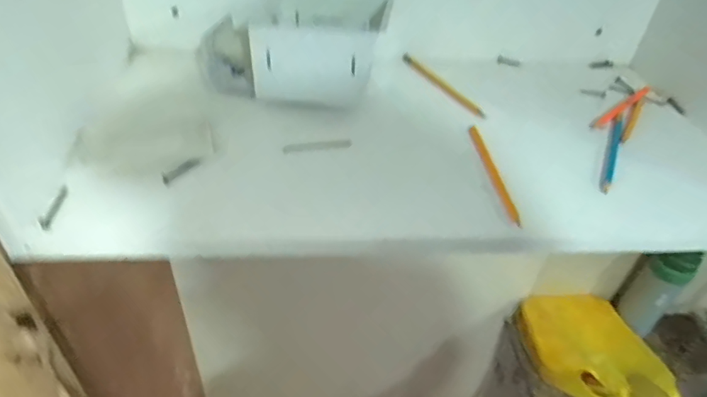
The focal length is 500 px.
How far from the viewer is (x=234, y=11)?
603 millimetres

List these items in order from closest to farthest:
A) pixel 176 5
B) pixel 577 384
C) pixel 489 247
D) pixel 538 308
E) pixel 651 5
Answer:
pixel 489 247 → pixel 651 5 → pixel 176 5 → pixel 577 384 → pixel 538 308

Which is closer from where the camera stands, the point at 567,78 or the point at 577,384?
the point at 567,78

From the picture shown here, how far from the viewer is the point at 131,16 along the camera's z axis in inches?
23.65

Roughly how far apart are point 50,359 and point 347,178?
1.172 feet

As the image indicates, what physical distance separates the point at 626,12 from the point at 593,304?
26.58 inches

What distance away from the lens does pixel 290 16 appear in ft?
1.973

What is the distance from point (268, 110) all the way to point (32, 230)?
0.954 feet

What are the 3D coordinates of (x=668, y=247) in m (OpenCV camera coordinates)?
(0.277, 0.043, 0.437)

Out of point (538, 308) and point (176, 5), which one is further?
point (538, 308)

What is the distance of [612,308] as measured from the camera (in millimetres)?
1033

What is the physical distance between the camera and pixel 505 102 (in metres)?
0.700

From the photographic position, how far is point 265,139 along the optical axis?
0.626 metres

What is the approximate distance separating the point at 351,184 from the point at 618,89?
35.1 cm

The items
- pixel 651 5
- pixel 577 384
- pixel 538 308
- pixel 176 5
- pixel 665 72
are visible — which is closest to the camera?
pixel 651 5

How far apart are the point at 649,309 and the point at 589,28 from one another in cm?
63.4

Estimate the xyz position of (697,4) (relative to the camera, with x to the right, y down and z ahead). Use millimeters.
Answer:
(319, -180, 462)

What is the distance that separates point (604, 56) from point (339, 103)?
412 millimetres

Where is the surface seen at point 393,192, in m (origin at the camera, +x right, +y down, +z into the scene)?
(0.048, -0.007, 0.602)

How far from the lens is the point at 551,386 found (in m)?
0.958

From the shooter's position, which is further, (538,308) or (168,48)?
(538,308)

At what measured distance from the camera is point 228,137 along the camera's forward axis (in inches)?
24.74

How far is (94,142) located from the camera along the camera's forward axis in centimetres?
45.6
